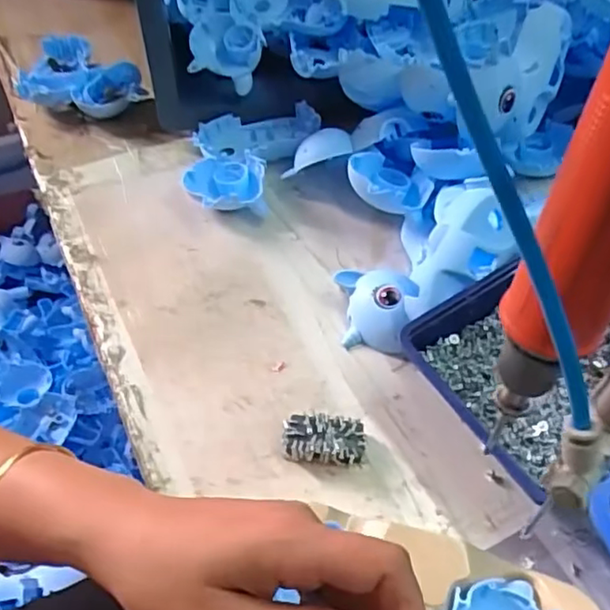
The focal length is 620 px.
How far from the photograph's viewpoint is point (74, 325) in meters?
1.010

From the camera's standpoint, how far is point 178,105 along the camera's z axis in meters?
0.623

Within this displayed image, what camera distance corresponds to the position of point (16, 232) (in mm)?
1168

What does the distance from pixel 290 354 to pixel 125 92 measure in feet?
1.205

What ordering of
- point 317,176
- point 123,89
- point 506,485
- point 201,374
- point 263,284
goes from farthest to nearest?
point 123,89 → point 317,176 → point 263,284 → point 201,374 → point 506,485

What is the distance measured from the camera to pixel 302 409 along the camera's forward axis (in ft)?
1.418

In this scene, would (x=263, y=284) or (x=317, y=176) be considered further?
(x=317, y=176)

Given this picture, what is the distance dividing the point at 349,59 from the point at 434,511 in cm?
37.1

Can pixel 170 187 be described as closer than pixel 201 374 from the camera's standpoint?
No

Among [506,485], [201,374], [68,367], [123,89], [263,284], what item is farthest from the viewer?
[68,367]

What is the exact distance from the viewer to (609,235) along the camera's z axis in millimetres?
175

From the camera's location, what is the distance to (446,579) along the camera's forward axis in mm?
315

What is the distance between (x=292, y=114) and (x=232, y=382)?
1.038 feet

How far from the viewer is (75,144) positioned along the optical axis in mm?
644

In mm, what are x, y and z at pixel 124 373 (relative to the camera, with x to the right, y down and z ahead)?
(-135, 51, 462)

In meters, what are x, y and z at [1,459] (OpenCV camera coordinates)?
(-0.151, 0.077, 0.308)

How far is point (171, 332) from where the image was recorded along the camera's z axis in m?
0.483

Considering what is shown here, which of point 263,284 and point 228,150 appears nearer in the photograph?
point 263,284

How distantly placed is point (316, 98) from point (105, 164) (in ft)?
0.724

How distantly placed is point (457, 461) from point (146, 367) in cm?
23.4

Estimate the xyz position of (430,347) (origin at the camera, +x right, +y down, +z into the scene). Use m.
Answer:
(0.086, 0.029, 0.426)

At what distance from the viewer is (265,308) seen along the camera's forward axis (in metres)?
0.500

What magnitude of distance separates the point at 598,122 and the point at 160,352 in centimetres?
37.2
